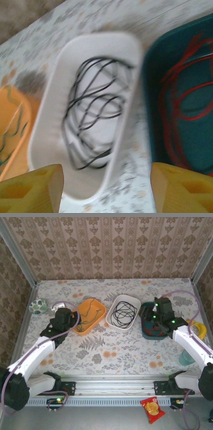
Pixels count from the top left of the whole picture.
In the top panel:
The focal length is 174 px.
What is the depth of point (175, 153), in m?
0.229
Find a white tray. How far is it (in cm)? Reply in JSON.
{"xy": [50, 119], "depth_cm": 30.6}
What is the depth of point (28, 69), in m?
0.466
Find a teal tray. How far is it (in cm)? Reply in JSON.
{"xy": [157, 133], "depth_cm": 20.8}
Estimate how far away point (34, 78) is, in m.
0.442
